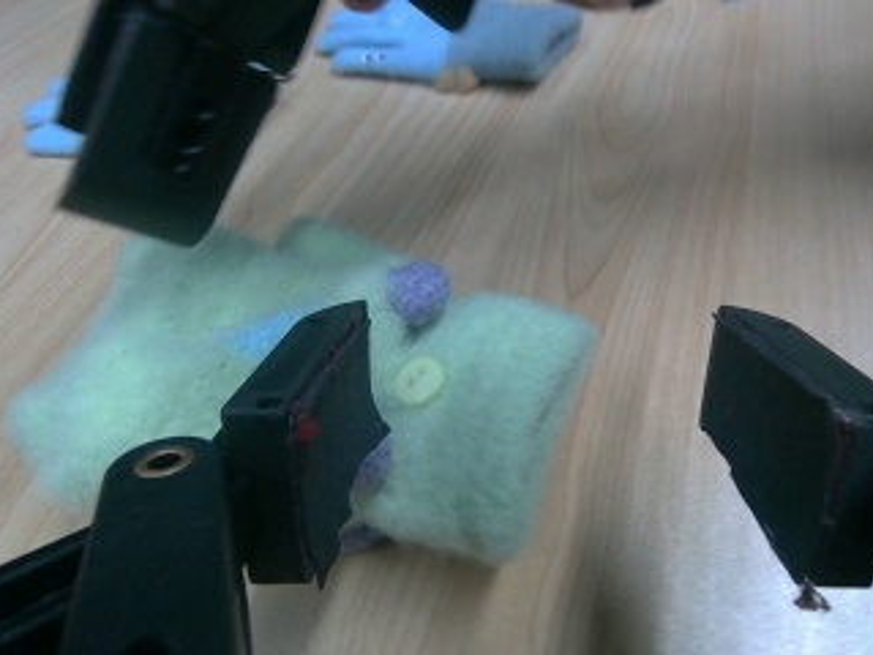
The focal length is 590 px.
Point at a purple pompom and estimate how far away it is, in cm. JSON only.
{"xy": [418, 279], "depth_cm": 11.4}
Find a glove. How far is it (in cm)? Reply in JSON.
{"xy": [516, 39], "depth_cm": 25.2}
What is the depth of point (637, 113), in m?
0.239
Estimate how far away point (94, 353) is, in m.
0.101
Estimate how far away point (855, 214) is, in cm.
19.1
